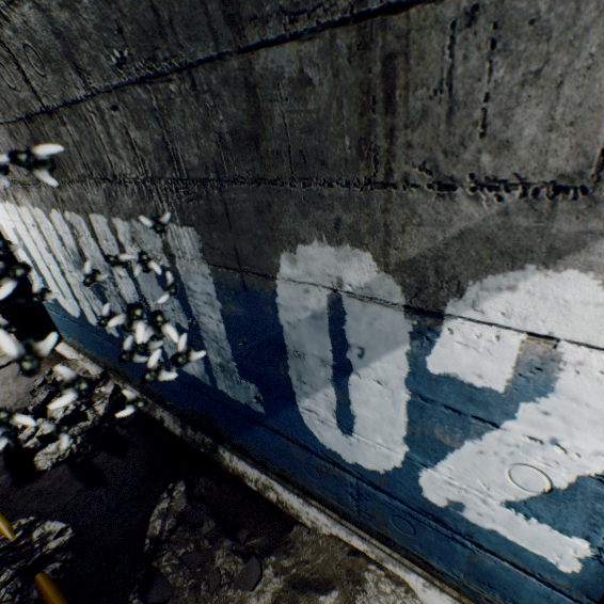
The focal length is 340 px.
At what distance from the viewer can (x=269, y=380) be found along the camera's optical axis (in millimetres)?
1641

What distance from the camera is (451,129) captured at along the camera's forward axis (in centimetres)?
73

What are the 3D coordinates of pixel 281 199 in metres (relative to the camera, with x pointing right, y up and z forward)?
(-0.07, 0.32, 1.09)

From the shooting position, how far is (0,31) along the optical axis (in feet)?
4.91

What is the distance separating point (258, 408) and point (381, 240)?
1256 mm

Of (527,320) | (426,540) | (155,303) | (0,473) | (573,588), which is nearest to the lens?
(527,320)

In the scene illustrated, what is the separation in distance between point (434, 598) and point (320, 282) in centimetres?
161

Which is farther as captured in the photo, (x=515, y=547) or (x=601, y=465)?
(x=515, y=547)

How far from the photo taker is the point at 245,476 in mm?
2258

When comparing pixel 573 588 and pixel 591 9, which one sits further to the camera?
pixel 573 588

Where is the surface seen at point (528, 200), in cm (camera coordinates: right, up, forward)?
(46, 21, 70)

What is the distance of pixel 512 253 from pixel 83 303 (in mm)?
3138

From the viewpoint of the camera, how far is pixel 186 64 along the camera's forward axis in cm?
106

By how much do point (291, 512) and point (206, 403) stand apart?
867mm

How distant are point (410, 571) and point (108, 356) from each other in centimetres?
295

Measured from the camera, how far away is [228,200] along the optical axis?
1.24 metres

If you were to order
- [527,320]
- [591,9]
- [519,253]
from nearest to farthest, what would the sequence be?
[591,9] < [519,253] < [527,320]

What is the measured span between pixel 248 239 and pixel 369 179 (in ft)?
1.78

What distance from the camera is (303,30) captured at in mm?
807

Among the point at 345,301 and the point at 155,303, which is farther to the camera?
the point at 155,303

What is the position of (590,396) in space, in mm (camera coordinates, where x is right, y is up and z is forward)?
(682, -224, 787)

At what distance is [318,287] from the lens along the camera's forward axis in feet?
3.82

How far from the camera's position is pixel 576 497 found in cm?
92
